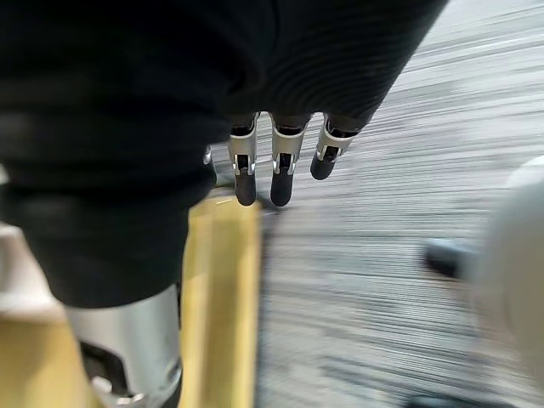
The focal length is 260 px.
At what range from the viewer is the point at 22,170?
0.041m

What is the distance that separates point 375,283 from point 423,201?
19.3cm

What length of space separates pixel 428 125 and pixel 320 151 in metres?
0.543

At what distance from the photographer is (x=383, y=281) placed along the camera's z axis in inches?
20.81

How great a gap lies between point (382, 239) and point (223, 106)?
548mm

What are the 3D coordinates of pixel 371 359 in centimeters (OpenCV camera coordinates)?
(21.3, 29.4, 51.4)

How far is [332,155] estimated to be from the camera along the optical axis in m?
0.129

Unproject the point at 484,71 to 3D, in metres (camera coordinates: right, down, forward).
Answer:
(0.444, -0.286, 0.517)

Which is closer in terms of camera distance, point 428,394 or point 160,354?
point 160,354

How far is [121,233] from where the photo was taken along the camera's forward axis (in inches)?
1.88

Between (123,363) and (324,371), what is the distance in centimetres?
59.8

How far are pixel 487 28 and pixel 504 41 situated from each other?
0.150 ft

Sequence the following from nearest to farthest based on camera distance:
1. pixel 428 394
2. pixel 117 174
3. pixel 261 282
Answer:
pixel 117 174, pixel 428 394, pixel 261 282

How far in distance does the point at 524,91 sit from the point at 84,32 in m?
0.718

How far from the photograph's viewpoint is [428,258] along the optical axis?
50.0cm

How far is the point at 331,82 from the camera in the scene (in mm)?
62

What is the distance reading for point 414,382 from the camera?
479mm

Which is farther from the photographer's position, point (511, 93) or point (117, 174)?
point (511, 93)

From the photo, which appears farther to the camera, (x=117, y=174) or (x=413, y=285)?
(x=413, y=285)

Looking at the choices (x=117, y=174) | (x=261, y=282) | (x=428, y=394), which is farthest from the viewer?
(x=261, y=282)

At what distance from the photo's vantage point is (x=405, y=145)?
0.555 m

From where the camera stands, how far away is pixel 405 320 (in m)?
0.502

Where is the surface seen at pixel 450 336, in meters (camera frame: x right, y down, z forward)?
(0.337, 0.226, 0.468)
